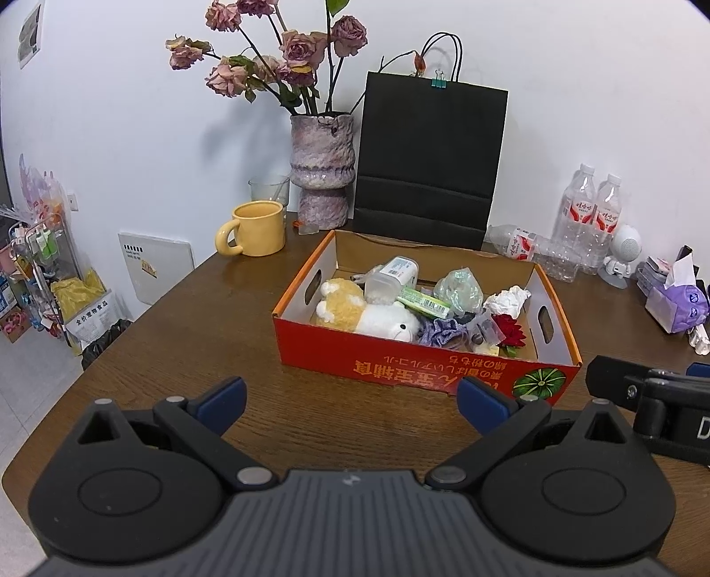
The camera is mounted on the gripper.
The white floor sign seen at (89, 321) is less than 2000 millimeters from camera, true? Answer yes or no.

yes

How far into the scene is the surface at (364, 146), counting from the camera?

557 millimeters

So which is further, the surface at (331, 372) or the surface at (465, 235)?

the surface at (465, 235)

